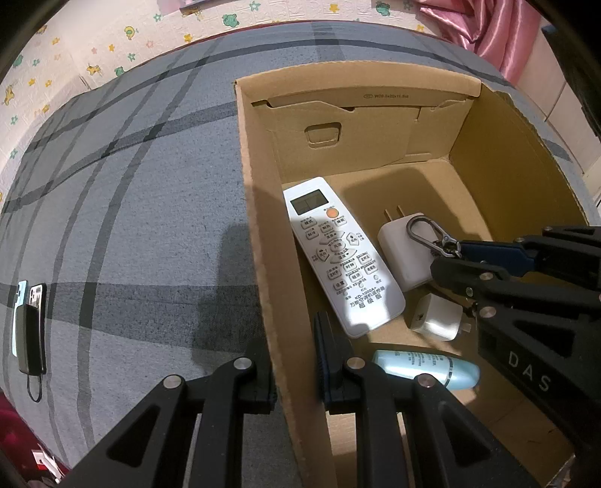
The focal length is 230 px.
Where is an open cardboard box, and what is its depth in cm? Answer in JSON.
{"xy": [259, 210], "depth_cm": 8.2}
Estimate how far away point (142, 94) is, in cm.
36.5
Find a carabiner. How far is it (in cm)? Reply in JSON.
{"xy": [424, 233], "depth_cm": 15.5}
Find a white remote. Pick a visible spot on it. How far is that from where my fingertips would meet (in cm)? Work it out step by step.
Where the fingertips would meet: at (296, 319), depth ≈ 13.1 cm
White remote: at (338, 251), depth ≈ 16.3 cm
Ahead = object depth − fingertip depth = 16.3 − 13.1 = 3.2 cm
Right of the fingertips ≈ 2.9 cm
Down from the fingertips ≈ -4.0 cm
Distance = √(ahead² + right² + down²) = √(3.2² + 2.9² + (-4.0)²) = 5.9 cm
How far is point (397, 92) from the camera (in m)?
0.133
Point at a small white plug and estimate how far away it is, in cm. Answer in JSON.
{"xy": [435, 317], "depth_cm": 13.1}
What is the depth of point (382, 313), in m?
0.141
